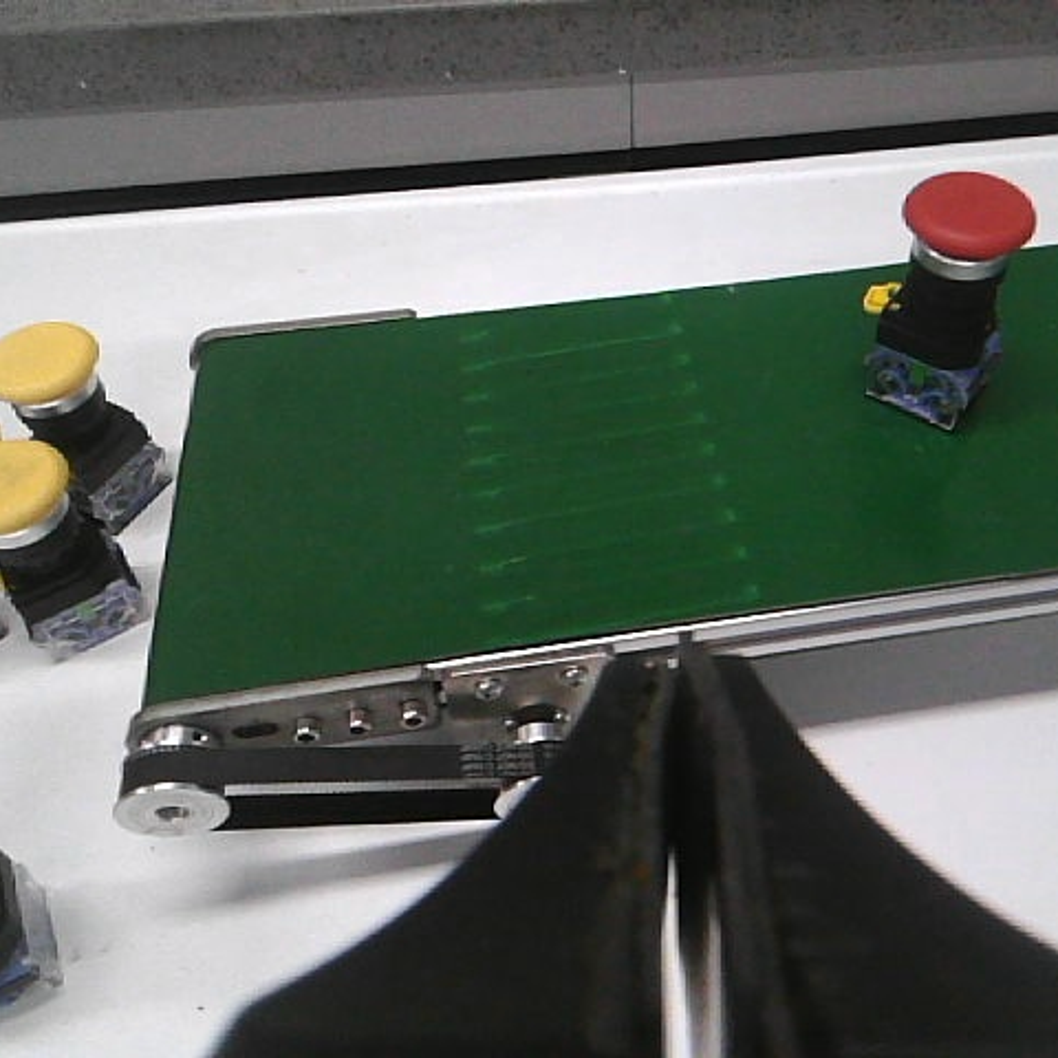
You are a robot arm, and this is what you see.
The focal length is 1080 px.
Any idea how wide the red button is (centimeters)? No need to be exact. about 4 cm
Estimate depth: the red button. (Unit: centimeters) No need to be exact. about 31 cm
